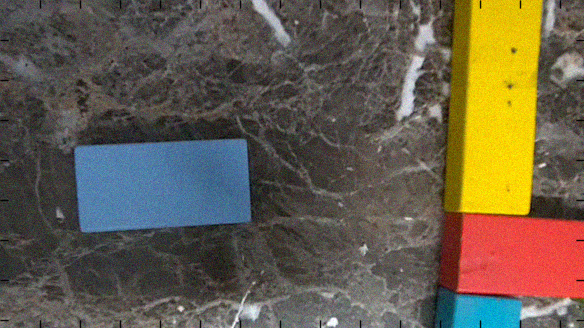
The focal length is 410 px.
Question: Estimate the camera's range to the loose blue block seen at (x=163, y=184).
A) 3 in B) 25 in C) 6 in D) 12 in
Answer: C) 6 in

